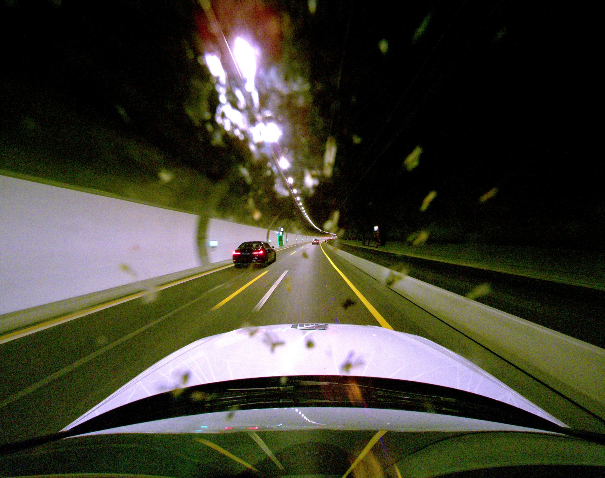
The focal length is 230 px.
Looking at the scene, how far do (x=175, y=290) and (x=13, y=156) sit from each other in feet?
15.1

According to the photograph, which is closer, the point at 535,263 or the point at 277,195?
the point at 535,263

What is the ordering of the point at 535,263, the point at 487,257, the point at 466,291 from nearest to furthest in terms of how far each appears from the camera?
the point at 466,291, the point at 535,263, the point at 487,257

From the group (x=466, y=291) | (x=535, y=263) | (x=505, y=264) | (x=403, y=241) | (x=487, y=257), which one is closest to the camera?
(x=466, y=291)

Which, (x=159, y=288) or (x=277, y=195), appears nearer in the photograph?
(x=159, y=288)

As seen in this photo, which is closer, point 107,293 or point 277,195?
point 107,293

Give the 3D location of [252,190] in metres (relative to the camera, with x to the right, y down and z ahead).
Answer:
(-4.51, -3.83, 18.72)

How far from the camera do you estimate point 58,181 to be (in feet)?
19.5

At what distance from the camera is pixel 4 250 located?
5.08m

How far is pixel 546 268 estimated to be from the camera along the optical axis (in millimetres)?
9272

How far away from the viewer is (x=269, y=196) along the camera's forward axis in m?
23.4

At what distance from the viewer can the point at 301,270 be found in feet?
36.6

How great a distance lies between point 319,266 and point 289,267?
1.72 m

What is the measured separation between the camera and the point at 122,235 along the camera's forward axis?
8.34m

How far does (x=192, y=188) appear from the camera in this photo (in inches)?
459

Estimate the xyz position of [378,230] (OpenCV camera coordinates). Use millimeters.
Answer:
(9966, -1043, 31226)

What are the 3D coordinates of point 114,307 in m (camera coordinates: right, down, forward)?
(-4.44, 1.59, 5.24)

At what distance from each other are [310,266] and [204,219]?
7.34 meters

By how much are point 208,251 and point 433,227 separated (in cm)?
1729

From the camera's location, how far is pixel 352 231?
5960cm

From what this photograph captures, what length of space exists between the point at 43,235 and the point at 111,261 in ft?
6.93

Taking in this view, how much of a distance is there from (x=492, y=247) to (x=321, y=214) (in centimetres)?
5149

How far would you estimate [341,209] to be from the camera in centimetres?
4592
